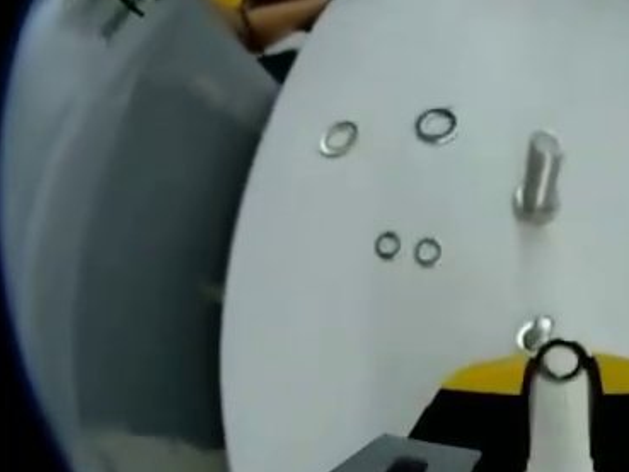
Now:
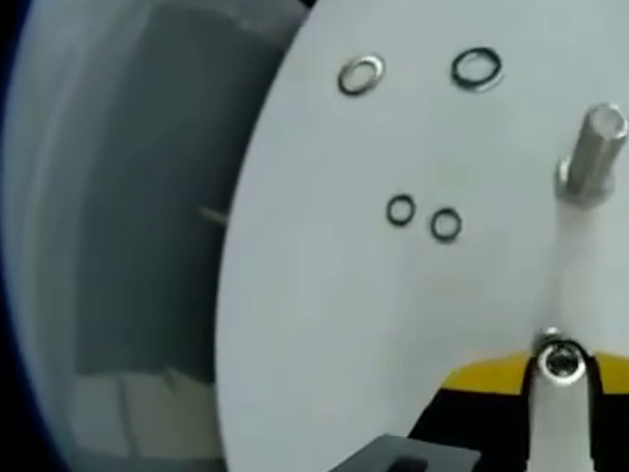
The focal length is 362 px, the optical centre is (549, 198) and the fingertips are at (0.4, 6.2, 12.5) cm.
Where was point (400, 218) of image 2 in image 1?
[387, 251]
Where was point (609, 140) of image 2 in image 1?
[550, 160]
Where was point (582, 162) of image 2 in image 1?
[532, 185]
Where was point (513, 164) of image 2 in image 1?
[477, 198]
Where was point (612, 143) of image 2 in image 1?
[553, 163]
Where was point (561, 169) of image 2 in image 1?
[517, 195]
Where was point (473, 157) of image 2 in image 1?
[442, 196]
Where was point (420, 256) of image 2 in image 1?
[406, 281]
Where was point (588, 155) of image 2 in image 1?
[536, 178]
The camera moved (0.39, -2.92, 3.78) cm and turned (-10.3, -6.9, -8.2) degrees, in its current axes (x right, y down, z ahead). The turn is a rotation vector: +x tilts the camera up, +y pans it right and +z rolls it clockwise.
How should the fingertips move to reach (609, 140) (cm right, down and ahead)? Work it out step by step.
In image 1: (550, 160)
Lens distortion: small
Corrected for the turn = (550, 160) rotated by (10.3, 6.9, 8.2) degrees = (605, 95)
Disparity in y = 95 − 140 = -45 px
Pixels from centre = 95 − 198 = -103 px
Depth = (focal length × move down − pixels from centre × move ahead) / disparity = (362 × (-2.92) − (-103) × 3.78) / (-45) = (-1057.04 − (-389.34)) / (-45) = -667.7 / (-45) = 14.8 cm
Right of the camera = (x − centre x) × depth / focal length = (609 − 549) × 14.8 / 362 = 2.5 cm
Down from the camera = (y − centre y) × depth / focal length = (140 − 198) × 14.8 / 362 = -2.4 cm
Offset = (right, down, depth) − fingertips = (2.5, -2.4, 14.8) − (0.4, 6.2, 12.5) = (2.1, -8.6, 2.3) cm
Between the fingers? no
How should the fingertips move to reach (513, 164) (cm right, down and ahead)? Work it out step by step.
In image 1: (477, 198)
Lens distortion: small
Corrected for the turn = (477, 198) rotated by (10.3, 6.9, 8.2) degrees = (526, 126)
Disparity in y = 126 − 164 = -38 px
Pixels from centre = 126 − 198 = -72 px
Depth = (focal length × move down − pixels from centre × move ahead) / disparity = (362 × (-2.92) − (-72) × 3.78) / (-38) = (-1057.04 − (-272.16)) / (-38) = -784.88 / (-38) = 20.7 cm
Right of the camera = (x − centre x) × depth / focal length = (513 − 549) × 20.7 / 362 = -2.1 cm
Down from the camera = (y − centre y) × depth / focal length = (164 − 198) × 20.7 / 362 = -1.9 cm
Offset = (right, down, depth) − fingertips = (-2.1, -1.9, 20.7) − (0.4, 6.2, 12.5) = (-2.5, -8.1, 8.2) cm
Between the fingers? no
